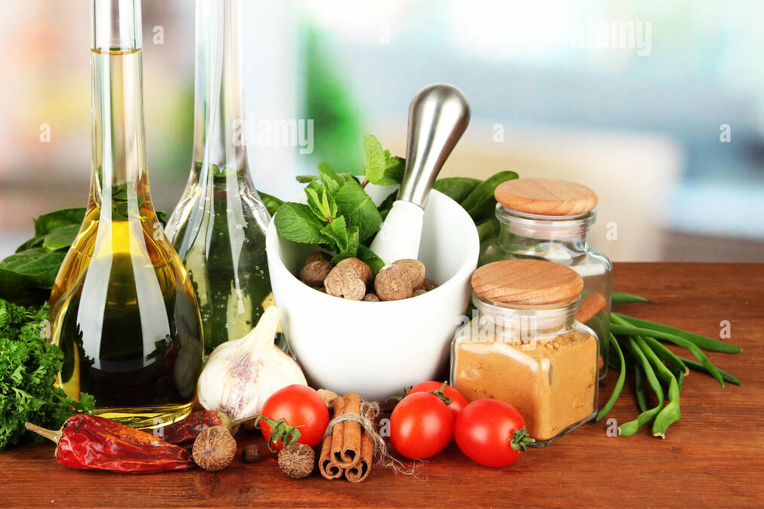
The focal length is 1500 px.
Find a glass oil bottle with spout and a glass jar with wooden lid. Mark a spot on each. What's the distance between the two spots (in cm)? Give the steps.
Glass oil bottle with spout: at (122, 228), depth ≈ 77.3 cm
Glass jar with wooden lid: at (557, 240), depth ≈ 82.0 cm
Gap in the image plane ≈ 23.3 cm
Depth gap = 82.0 - 77.3 = 4.7 cm
Total distance = √(gap in the image plane² + depth gap²) = √(23.3² + 4.7²) = 23.8 cm
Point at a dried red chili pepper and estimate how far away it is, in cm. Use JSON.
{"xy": [112, 446], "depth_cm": 72.2}
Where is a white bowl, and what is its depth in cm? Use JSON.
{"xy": [386, 325], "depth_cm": 76.1}
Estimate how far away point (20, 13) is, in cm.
107.4
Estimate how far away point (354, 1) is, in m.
1.071
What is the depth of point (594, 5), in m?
1.076
